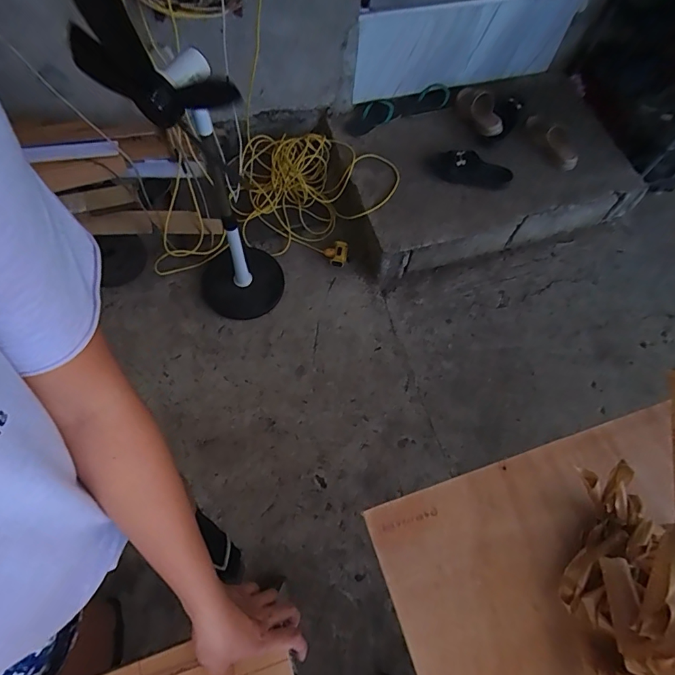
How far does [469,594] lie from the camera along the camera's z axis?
520mm

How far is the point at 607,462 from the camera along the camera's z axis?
0.578m

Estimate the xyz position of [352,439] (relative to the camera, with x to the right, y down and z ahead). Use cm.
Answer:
(4.5, 31.5, 135.9)

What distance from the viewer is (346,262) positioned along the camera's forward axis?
5.268ft

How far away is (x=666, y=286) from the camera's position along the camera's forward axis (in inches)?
62.74

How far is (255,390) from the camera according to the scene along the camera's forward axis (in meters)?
1.417

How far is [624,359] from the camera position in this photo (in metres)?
1.507

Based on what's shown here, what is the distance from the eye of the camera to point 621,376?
4.845ft

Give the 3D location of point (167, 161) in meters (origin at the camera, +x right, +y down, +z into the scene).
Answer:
(-0.521, -0.541, 1.356)

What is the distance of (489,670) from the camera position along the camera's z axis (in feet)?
1.604

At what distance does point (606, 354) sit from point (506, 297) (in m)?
0.382

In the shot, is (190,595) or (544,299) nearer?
(190,595)

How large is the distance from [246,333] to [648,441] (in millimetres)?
1171

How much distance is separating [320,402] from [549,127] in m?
1.215

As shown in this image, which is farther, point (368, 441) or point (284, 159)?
point (284, 159)

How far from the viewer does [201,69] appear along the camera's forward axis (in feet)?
2.711

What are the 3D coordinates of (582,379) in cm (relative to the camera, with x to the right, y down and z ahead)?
(82.0, 13.9, 147.8)

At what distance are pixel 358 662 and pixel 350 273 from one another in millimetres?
1166

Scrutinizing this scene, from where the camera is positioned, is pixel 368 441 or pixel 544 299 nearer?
pixel 368 441

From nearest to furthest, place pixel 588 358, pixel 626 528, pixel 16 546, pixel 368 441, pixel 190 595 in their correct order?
1. pixel 16 546
2. pixel 190 595
3. pixel 626 528
4. pixel 368 441
5. pixel 588 358

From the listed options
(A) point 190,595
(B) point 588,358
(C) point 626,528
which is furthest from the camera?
(B) point 588,358

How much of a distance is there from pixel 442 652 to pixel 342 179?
1.503 metres

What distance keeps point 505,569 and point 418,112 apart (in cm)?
171.4
